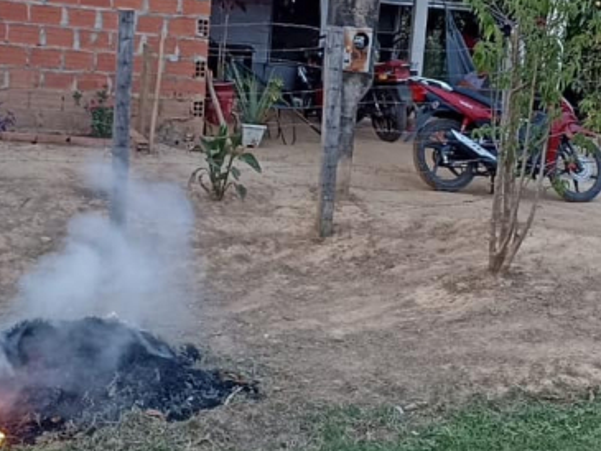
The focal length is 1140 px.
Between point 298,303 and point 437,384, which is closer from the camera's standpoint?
point 437,384

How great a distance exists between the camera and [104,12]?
37.0ft

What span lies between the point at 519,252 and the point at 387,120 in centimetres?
687

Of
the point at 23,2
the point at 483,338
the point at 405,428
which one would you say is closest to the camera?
the point at 405,428

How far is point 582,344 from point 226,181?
12.7ft

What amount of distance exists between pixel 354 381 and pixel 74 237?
126 inches

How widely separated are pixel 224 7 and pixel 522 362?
10979 mm

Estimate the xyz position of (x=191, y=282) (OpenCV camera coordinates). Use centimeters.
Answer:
(-75, 39, 788)

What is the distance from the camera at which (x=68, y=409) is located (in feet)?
16.4

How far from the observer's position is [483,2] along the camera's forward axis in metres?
7.19

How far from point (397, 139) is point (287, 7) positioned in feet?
17.5

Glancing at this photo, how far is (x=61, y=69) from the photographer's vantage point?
1125 cm

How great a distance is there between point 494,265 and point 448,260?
613 mm

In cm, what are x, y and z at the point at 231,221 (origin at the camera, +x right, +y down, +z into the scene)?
(-54, -3, 907)

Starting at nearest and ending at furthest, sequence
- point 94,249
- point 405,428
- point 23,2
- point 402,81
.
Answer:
point 405,428 → point 94,249 → point 23,2 → point 402,81

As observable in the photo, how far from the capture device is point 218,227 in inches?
351

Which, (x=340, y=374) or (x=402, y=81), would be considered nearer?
(x=340, y=374)

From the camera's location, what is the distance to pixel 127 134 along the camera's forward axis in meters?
7.42

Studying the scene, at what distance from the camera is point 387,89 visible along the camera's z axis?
1474cm

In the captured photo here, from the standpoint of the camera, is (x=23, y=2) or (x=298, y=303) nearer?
(x=298, y=303)

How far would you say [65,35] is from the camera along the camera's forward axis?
11205 mm

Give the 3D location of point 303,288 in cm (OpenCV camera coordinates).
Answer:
(3, 44, 787)

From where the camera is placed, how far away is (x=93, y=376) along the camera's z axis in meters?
5.25
